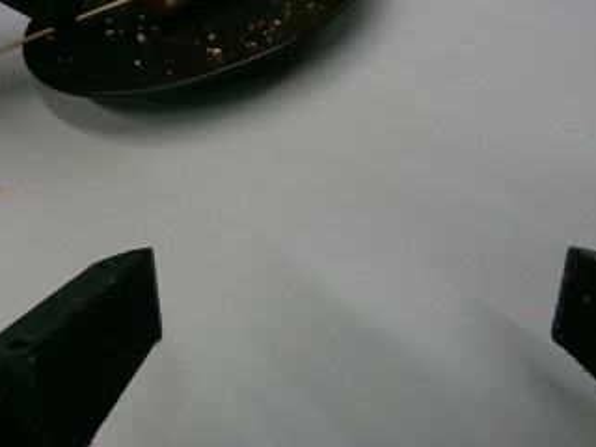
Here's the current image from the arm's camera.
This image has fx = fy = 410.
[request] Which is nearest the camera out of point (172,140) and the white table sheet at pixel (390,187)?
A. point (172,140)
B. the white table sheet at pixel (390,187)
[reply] B
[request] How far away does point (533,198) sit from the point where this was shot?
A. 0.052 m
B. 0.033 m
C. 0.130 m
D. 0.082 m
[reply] C
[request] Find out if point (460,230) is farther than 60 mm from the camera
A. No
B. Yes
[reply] B
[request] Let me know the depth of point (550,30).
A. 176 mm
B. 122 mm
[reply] A
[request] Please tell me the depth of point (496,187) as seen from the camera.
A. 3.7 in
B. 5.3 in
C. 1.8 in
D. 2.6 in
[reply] B
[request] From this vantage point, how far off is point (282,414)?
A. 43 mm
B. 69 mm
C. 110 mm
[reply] C
